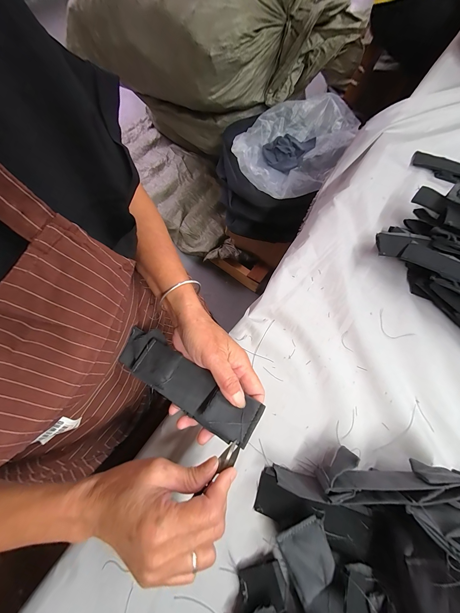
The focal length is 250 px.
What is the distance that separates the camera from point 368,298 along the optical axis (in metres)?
0.376

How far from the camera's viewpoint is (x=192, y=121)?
1.039 m

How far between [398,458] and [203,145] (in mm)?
1275

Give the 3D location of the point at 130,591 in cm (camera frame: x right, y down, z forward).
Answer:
(-10.0, 28.6, 24.6)

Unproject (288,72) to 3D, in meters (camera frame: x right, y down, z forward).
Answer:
(0.199, -0.800, 0.838)

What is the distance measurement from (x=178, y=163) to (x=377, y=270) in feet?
4.232

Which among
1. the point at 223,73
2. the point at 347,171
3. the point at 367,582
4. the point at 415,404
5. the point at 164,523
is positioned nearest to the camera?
the point at 164,523

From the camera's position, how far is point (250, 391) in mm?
260

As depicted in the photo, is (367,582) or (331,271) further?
(331,271)

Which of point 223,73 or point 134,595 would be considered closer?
point 134,595

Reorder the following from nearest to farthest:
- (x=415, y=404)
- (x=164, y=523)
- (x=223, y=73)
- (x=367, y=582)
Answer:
(x=164, y=523)
(x=367, y=582)
(x=415, y=404)
(x=223, y=73)

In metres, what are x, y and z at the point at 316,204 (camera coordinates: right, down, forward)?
(0.191, -0.225, 0.544)

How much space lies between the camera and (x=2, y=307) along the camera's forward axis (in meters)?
0.157

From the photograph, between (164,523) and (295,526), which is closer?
(164,523)

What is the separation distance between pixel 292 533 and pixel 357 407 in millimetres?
157

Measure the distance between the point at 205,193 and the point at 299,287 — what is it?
1.077m

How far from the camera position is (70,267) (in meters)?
0.186

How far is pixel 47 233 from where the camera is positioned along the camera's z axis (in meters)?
0.165

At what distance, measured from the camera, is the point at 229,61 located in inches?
29.64

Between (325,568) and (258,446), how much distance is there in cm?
11.7

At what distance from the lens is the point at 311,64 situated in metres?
0.836

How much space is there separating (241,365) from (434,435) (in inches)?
10.50

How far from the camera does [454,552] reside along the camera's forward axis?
0.204 metres
